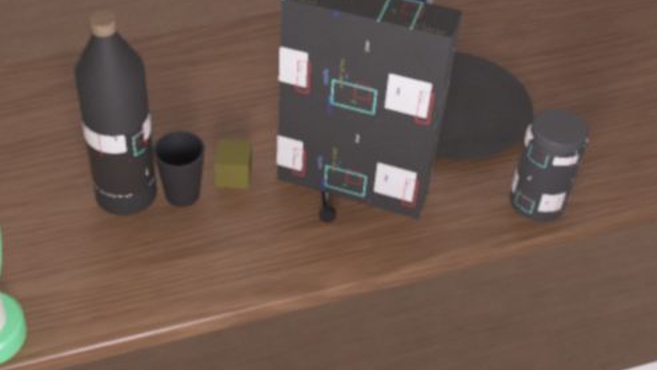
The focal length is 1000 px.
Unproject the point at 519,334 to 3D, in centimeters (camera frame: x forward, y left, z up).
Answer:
(225.1, -41.4, -32.7)

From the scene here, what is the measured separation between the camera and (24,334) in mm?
1218

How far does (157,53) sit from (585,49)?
69.2 centimetres

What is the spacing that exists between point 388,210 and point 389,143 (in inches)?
5.13

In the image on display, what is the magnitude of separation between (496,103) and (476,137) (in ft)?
0.28

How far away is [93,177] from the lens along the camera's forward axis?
52.50 inches

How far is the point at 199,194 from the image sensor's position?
139.0cm

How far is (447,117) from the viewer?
1526 millimetres

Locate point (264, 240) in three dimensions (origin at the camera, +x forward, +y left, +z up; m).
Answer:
(1.352, 0.086, -0.075)

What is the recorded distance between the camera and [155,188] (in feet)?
4.53

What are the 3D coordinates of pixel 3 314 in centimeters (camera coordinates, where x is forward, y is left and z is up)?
(118.8, 39.3, -15.8)

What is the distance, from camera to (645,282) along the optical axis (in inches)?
93.26

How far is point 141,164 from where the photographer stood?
1311mm

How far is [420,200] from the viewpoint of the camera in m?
1.36

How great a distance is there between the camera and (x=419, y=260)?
1.34m
